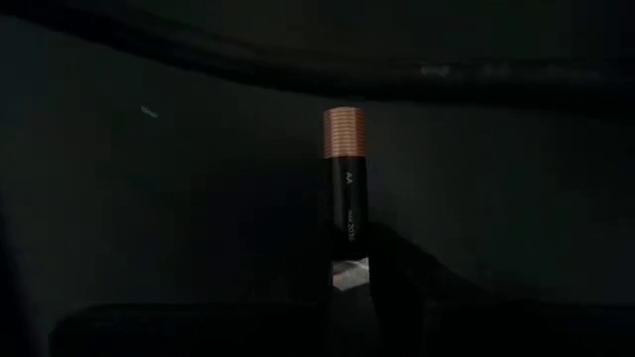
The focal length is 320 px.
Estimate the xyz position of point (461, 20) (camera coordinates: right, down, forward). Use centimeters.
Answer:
(7.3, -8.2, 16.3)

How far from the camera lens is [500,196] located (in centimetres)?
16.4

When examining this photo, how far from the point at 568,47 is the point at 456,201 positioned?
102mm

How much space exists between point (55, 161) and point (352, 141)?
13.8cm

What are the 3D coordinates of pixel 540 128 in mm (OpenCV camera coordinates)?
(115, -28, 166)

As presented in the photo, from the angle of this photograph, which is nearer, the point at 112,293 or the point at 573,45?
the point at 112,293

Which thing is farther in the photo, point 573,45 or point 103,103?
point 573,45

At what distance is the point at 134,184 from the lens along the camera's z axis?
14.9 centimetres

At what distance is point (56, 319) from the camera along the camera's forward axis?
146 mm

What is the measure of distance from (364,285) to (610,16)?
19.3 centimetres

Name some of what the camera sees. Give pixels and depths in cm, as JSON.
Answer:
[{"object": "copper-topped battery", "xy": [346, 188], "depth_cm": 10.7}]

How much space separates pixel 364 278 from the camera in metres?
0.15

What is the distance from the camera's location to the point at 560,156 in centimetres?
16.7

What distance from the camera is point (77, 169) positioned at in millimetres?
147

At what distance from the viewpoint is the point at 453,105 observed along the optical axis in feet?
0.53

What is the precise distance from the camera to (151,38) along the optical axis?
150 millimetres

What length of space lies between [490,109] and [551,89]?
1.40 inches
